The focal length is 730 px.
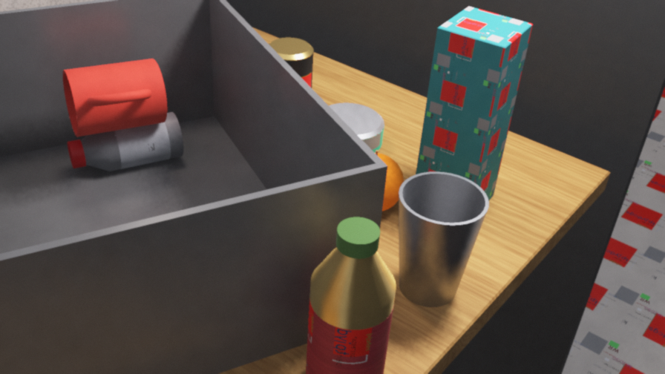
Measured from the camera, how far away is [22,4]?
1.093m

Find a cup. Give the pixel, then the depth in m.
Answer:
(437, 243), 0.622 m

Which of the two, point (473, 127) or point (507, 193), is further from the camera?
point (507, 193)

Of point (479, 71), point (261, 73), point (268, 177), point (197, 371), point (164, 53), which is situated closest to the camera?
point (197, 371)

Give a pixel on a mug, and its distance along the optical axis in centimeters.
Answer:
(114, 96), 71.2 centimeters

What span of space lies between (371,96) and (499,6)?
0.675 feet

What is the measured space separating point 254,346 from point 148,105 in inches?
11.79

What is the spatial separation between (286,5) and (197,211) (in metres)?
0.767

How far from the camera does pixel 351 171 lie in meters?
0.551

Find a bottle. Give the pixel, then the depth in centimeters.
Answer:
[350, 304], 50.9 centimeters

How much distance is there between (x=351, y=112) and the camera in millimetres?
897

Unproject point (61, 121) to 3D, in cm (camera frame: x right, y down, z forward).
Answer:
(-31.2, -7.6, 84.2)

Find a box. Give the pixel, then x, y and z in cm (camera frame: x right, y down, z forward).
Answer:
(472,95), at (13.5, -8.8, 70.3)

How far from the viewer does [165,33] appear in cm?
84.2

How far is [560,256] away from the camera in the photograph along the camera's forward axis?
106.8 cm

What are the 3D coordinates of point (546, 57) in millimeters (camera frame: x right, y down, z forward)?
(278, -168, 947)

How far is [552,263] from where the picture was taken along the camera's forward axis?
42.61 inches

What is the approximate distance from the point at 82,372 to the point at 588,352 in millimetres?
1343

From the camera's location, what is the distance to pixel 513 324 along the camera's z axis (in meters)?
1.185

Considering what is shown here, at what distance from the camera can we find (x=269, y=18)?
1237mm

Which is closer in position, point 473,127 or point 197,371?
point 197,371
